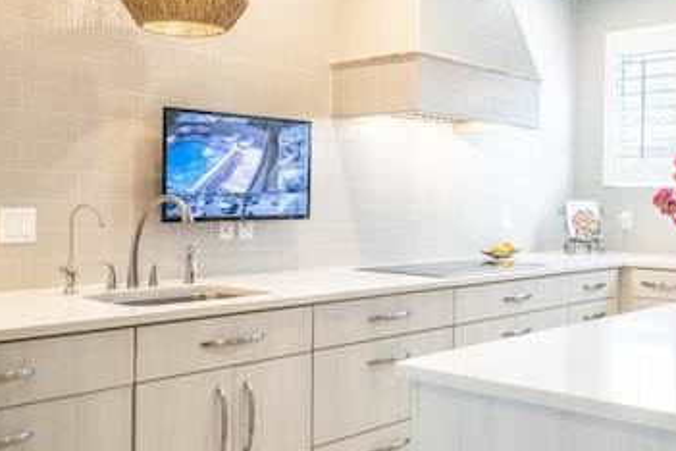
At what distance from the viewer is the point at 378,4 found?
3637 mm

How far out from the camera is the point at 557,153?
204 inches

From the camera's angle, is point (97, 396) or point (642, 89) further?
point (642, 89)

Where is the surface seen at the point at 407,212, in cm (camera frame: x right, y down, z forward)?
(37, -7, 409)

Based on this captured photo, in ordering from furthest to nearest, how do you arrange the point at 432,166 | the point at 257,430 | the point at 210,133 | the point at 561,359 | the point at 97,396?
the point at 432,166, the point at 210,133, the point at 257,430, the point at 97,396, the point at 561,359

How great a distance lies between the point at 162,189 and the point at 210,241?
33 centimetres

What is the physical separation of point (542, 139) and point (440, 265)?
1548 mm

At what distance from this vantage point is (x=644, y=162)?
4932 mm

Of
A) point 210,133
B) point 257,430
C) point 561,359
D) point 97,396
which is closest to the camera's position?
point 561,359

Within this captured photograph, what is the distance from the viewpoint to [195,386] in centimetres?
240

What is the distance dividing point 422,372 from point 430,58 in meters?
2.16

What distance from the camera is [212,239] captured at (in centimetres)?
324

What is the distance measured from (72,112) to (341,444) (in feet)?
4.99

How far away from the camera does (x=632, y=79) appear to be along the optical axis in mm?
4993

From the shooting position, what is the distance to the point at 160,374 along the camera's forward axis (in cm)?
232

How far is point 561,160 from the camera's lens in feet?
17.1

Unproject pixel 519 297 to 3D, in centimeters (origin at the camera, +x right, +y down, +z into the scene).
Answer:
(86, 34, 360)

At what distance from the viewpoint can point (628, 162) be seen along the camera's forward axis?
16.4 ft

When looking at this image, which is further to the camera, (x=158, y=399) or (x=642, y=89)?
(x=642, y=89)

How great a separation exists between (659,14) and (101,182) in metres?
3.71

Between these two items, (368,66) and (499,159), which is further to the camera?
(499,159)

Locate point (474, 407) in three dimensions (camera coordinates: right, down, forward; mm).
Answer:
(277, 366, 1544)

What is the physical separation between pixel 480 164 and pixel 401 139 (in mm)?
718
